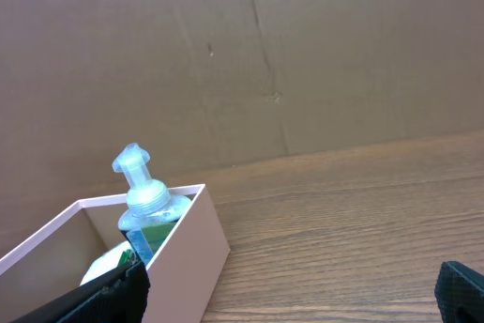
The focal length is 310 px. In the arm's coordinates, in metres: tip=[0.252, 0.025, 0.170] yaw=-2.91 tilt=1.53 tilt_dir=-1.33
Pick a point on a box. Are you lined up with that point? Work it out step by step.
Box: at (39, 271)
Going straight down, the gripper lands: below the picture
Error right in the picture ≈ -0.313 m
Error up in the picture ≈ 0.182 m
Picture right, in the arm's axes = (cos(yaw), sin(yaw)) = (cos(-2.91), sin(-2.91)) = (-0.973, -0.230)
Picture up, in the arm's axes = (-sin(yaw), cos(yaw)) = (0.230, -0.973)
Move = error right * picture right + error up * picture up = -0.313 * (-0.973, -0.230) + 0.182 * (0.230, -0.973) = (0.346, -0.105) m
Target = tip + move = (0.252, 0.025) + (0.346, -0.105) = (0.598, -0.080) m
Distance to move = sqrt(0.346^2 + (-0.105)^2) = 0.362 m
Lined up (within 0.02 m)? 0.362 >= 0.02, so no
